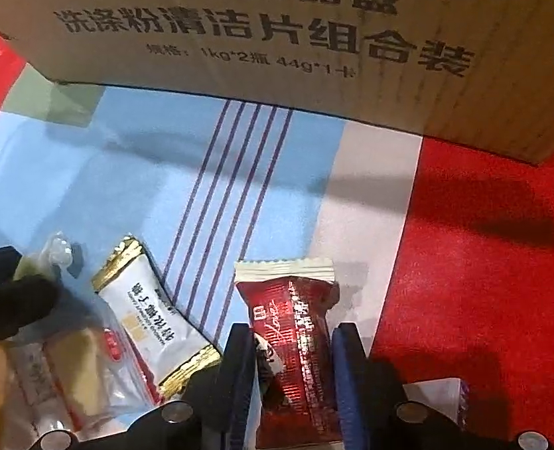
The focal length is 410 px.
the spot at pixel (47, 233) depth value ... 162 millimeters
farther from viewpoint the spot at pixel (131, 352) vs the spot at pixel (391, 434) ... the spot at pixel (131, 352)
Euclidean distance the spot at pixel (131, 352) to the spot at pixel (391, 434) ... 103 millimeters
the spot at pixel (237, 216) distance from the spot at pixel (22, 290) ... 87 millimeters
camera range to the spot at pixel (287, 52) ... 115 millimeters
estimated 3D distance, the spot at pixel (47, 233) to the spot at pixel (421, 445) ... 166 millimeters
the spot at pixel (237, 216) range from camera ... 150 millimeters
